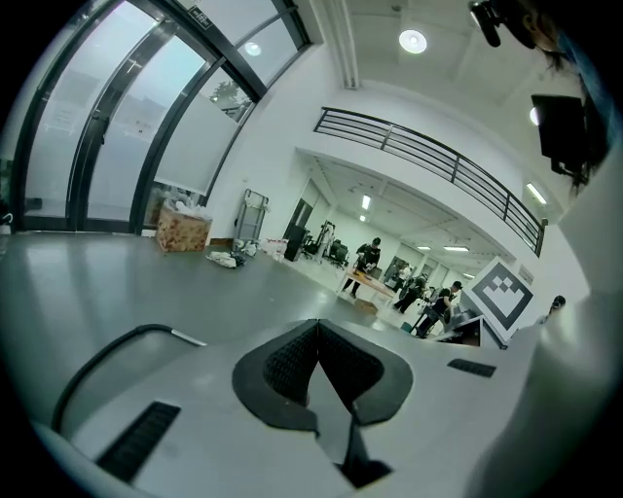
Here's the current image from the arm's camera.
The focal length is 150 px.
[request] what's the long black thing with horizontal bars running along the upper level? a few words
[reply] a balcony railing
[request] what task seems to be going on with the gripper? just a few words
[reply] none clear, gripper is empty
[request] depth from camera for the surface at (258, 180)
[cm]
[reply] About 246 cm.
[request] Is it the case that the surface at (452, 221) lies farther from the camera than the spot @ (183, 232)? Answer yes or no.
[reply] yes
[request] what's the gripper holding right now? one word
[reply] nothing
